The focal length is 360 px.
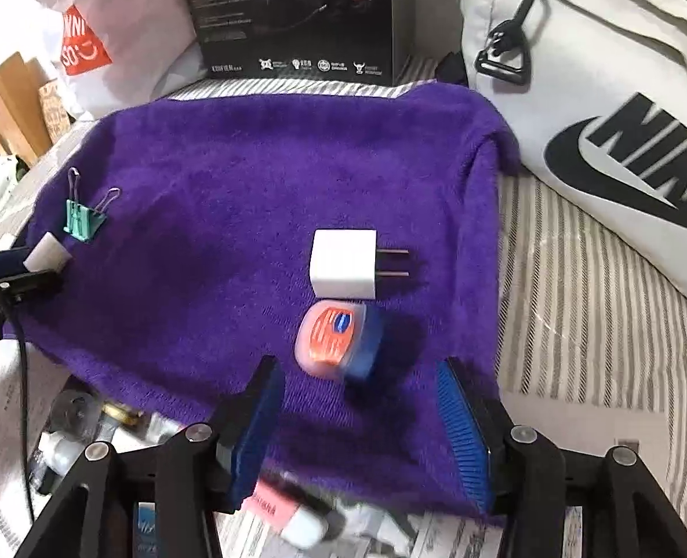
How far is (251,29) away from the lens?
271mm

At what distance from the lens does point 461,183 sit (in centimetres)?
18.7

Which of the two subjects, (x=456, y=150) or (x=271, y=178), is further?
(x=271, y=178)

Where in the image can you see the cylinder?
(46, 253)

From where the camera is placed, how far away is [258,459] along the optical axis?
8.1 centimetres

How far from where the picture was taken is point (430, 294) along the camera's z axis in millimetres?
169

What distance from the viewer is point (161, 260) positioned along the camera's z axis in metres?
0.20

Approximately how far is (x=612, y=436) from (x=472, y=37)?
23.9cm

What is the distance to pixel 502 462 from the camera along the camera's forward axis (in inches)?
2.64

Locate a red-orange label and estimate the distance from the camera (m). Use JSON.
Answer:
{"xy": [337, 336], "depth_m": 0.141}

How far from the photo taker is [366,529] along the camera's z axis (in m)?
0.12

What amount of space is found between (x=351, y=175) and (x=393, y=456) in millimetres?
163

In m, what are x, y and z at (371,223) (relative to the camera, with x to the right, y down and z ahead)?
(0.015, -0.030, 0.196)

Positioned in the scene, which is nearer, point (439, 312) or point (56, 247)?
point (439, 312)

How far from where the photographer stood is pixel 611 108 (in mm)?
127

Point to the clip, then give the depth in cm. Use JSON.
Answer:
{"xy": [82, 219], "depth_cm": 21.2}

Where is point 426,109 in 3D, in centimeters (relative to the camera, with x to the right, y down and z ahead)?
(5.2, -10.6, 20.2)

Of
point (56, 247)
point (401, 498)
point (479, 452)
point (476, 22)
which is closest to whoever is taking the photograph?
point (479, 452)

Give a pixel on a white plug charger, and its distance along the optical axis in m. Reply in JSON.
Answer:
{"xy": [346, 264], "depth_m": 0.153}

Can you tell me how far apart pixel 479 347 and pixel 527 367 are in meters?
0.05

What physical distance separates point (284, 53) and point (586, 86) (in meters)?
0.27
